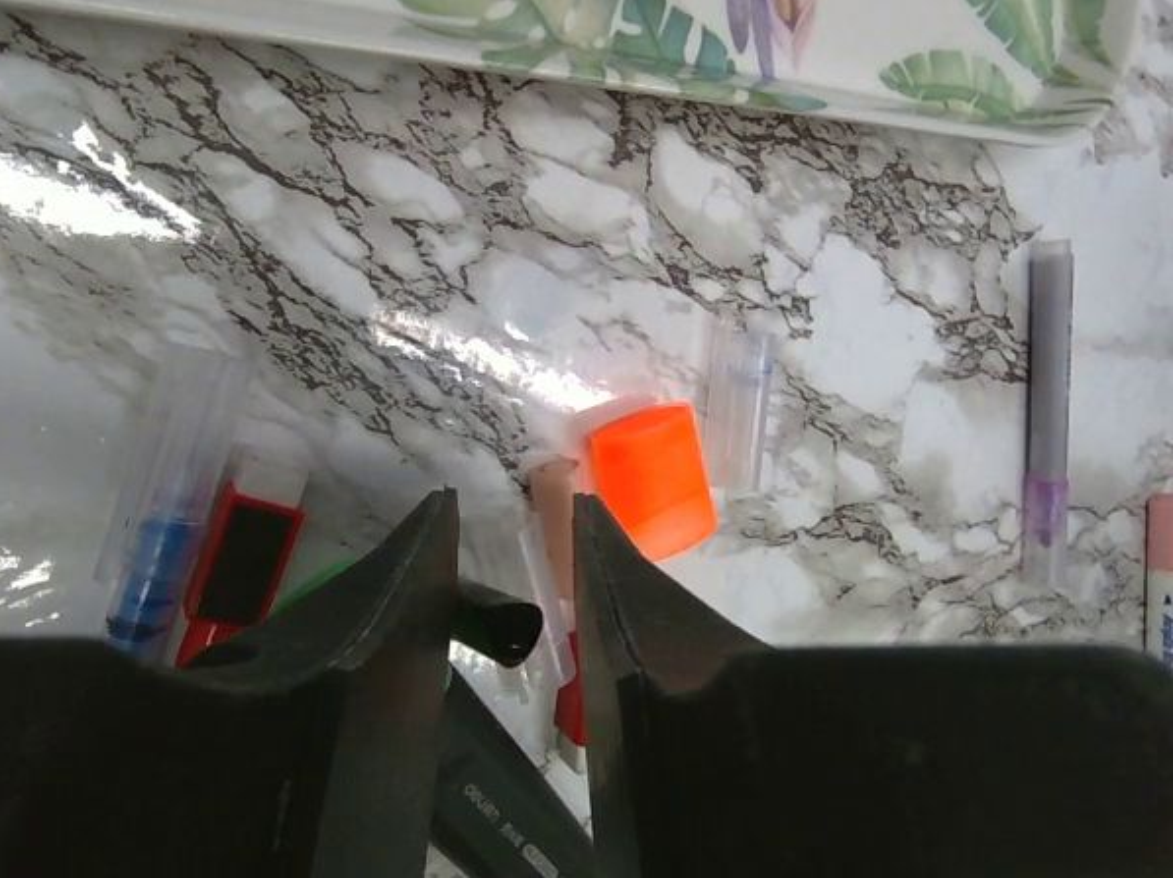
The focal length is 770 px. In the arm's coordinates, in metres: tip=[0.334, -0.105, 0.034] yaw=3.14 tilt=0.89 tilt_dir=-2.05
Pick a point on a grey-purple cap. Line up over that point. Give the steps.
Grey-purple cap: at (1050, 407)
Going straight down, the gripper lands at: (474, 494)
Offset right in the picture ≈ 0.205 m
Offset up in the picture ≈ 0.008 m
Picture right, in the arm's axes = (cos(yaw), sin(yaw)) = (cos(3.14), sin(3.14)) = (-1.000, 0.002)
Picture up, in the arm's axes = (-sin(yaw), cos(yaw)) = (-0.002, -1.000)
Move = offset right × picture right + offset up × picture up = 0.205 × (-1.000, 0.002) + 0.008 × (-0.002, -1.000) = (-0.205, -0.008) m
Target = tip + move = (0.334, -0.105) + (-0.205, -0.008) = (0.129, -0.113) m
Length of the move = √((-0.205)² + (-0.008)²) = 0.205 m
Lined up already (within 0.02 m)? 0.205 ≥ 0.02, so no
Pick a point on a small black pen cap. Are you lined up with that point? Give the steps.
Small black pen cap: at (500, 627)
Going straight down, the gripper lands at: (474, 494)
Offset right in the picture ≈ -0.006 m (as if seen from straight overhead; perspective puts the point's pixel right of the landing spot)
Offset up in the picture ≈ -0.021 m
Picture right, in the arm's axes = (cos(yaw), sin(yaw)) = (cos(3.14), sin(3.14)) = (-1.000, 0.002)
Picture up, in the arm's axes = (-sin(yaw), cos(yaw)) = (-0.002, -1.000)
Move = offset right × picture right + offset up × picture up = -0.006 × (-1.000, 0.002) + (-0.021) × (-0.002, -1.000) = (0.006, 0.021) m
Target = tip + move = (0.334, -0.105) + (0.006, 0.021) = (0.340, -0.084) m
Length of the move = √(0.006² + 0.021²) = 0.022 m
Lined up (within 0.02 m)? 0.022 ≥ 0.02, so no
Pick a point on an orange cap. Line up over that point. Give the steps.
Orange cap: at (651, 478)
Going straight down, the gripper lands at: (474, 494)
Offset right in the picture ≈ 0.037 m
Offset up in the picture ≈ 0.002 m
Picture right, in the arm's axes = (cos(yaw), sin(yaw)) = (cos(3.14), sin(3.14)) = (-1.000, 0.002)
Picture up, in the arm's axes = (-sin(yaw), cos(yaw)) = (-0.002, -1.000)
Move = offset right × picture right + offset up × picture up = 0.037 × (-1.000, 0.002) + 0.002 × (-0.002, -1.000) = (-0.037, -0.002) m
Target = tip + move = (0.334, -0.105) + (-0.037, -0.002) = (0.297, -0.107) m
Length of the move = √((-0.037)² + (-0.002)²) = 0.037 m
Lined up already (within 0.02 m)? 0.037 ≥ 0.02, so no
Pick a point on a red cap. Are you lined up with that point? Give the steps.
Red cap: at (240, 560)
Going straight down, the gripper lands at: (474, 494)
Offset right in the picture ≈ -0.050 m
Offset up in the picture ≈ -0.004 m
Picture right, in the arm's axes = (cos(yaw), sin(yaw)) = (cos(3.14), sin(3.14)) = (-1.000, 0.002)
Picture up, in the arm's axes = (-sin(yaw), cos(yaw)) = (-0.002, -1.000)
Move = offset right × picture right + offset up × picture up = -0.050 × (-1.000, 0.002) + (-0.004) × (-0.002, -1.000) = (0.050, 0.004) m
Target = tip + move = (0.334, -0.105) + (0.050, 0.004) = (0.384, -0.101) m
Length of the move = √(0.050² + 0.004²) = 0.050 m
Lined up (within 0.02 m)? 0.050 ≥ 0.02, so no
